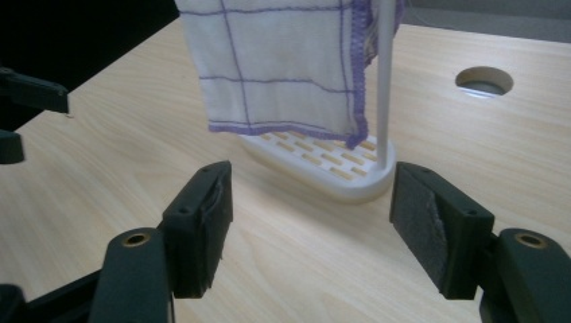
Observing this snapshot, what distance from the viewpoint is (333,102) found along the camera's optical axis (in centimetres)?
17.5

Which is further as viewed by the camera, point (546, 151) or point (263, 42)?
point (546, 151)

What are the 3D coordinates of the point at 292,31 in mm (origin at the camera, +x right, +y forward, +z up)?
(4, 157, 70)

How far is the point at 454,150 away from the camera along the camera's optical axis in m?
0.251

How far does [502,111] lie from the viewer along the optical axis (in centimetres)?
26.4

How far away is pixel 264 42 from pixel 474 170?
193mm

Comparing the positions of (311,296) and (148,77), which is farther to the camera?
(148,77)

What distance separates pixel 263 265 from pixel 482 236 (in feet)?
0.601

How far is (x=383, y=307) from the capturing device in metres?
0.191

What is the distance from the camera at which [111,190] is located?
0.324 m

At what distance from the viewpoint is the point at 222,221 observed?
3.41 inches

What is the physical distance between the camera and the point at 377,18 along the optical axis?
14.6 cm

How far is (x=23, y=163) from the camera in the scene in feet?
1.300

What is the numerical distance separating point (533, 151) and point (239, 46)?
24.2 cm

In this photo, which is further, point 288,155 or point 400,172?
point 288,155

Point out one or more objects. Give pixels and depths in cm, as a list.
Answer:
- cloth (283,66): 17.7 cm

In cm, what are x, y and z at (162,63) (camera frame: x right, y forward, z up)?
(-20.1, 47.9, 16.0)

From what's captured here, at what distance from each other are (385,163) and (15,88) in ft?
0.984
